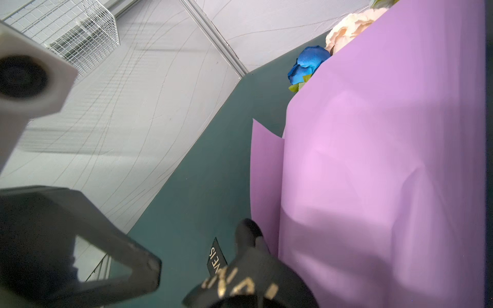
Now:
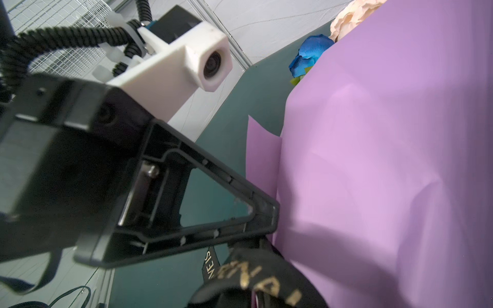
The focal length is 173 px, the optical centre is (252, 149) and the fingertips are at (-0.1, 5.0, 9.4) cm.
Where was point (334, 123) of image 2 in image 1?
[334, 125]
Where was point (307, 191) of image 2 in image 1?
[311, 183]
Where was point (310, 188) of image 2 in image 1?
[314, 181]
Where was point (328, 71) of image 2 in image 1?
[326, 79]
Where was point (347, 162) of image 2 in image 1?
[346, 156]
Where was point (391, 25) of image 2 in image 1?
[383, 40]
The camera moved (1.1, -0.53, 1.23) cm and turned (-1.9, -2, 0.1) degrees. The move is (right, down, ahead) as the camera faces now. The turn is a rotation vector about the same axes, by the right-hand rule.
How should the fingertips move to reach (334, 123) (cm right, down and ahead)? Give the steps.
Match in image 1: (334, 125)
Lens distortion: small
With the camera's turn undone = (334, 125) rotated by (1.9, 2, -0.1) degrees = (342, 118)
Shift in x = 342 - 334 = 8 px, too small to triangulate
Estimated depth ≈ 10.2 cm
Right of the camera = (x - centre x) · depth / focal length = (334 - 252) · 10.2 / 173 = 4.8 cm
Down from the camera = (y - centre y) · depth / focal length = (123 - 149) · 10.2 / 173 = -1.5 cm
Offset = (right, down, depth) - fingertips = (4.8, -1.5, 10.2) - (-0.1, 5.0, 9.4) = (4.9, -6.5, 0.8) cm
Between the fingers? no
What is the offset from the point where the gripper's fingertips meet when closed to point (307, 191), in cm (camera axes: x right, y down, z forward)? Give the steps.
Match in image 1: (311, 183)
Lens distortion: small, but non-square pixels can throw off triangulation
Estimated depth ≈ 10.1 cm
Right of the camera ≈ 3.2 cm
Down from the camera ≈ 2.3 cm
Offset = (right, down, depth) - fingertips = (3.2, 2.3, 10.1) - (-0.1, 5.0, 9.4) = (3.3, -2.7, 0.7) cm
Between the fingers? no
